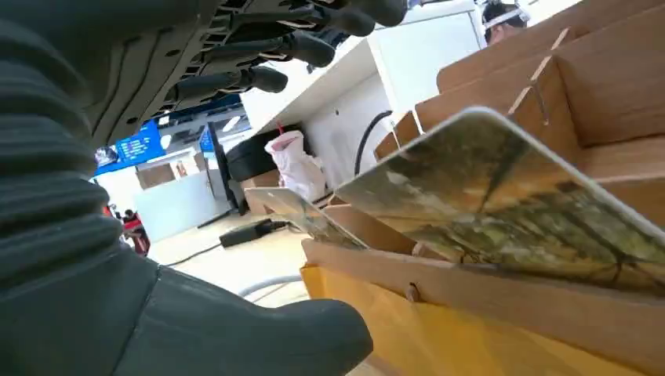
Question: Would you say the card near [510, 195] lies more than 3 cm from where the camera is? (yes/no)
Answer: yes

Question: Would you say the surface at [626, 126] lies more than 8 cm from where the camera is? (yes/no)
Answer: yes

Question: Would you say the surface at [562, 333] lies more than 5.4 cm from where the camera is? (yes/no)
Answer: yes

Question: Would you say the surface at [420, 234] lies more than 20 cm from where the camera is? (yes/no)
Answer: no

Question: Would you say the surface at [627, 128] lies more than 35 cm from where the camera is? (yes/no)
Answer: no

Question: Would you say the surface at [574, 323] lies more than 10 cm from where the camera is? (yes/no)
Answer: no

